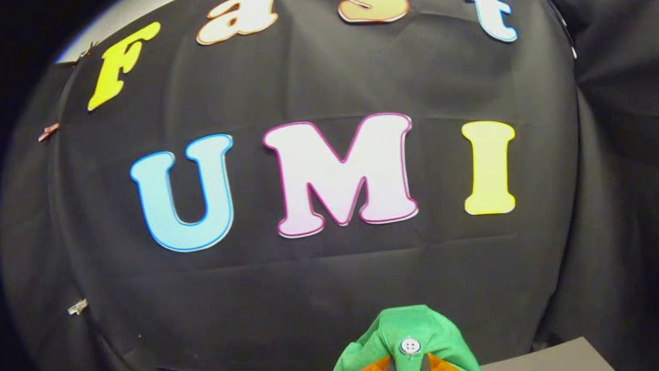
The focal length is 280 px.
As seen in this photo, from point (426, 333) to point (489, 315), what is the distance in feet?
2.788

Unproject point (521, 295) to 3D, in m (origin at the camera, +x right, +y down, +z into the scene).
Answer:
(0.616, 0.398, 0.699)

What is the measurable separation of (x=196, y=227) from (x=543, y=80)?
108.5 cm

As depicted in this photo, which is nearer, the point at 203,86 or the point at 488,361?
the point at 203,86

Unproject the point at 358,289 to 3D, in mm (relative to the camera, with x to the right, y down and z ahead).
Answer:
(70, 319, 712)

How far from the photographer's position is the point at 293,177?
67.9 centimetres

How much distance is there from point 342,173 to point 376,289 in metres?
0.368

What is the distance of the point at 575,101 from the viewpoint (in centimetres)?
61.4

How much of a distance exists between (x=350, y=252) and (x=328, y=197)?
17.1cm

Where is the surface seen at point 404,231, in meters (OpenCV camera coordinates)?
(0.193, 0.134, 0.704)

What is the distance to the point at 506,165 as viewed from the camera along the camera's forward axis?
0.684 m

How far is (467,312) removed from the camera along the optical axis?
722mm

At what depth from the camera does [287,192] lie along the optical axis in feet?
2.239

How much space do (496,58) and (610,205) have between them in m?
0.618

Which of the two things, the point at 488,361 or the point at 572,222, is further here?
the point at 488,361

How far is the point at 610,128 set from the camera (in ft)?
1.672

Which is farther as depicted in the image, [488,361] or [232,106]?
[488,361]

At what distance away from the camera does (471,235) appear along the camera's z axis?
70.5cm

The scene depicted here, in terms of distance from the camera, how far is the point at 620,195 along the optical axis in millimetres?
492

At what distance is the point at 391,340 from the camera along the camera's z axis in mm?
123

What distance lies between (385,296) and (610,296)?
0.736 meters
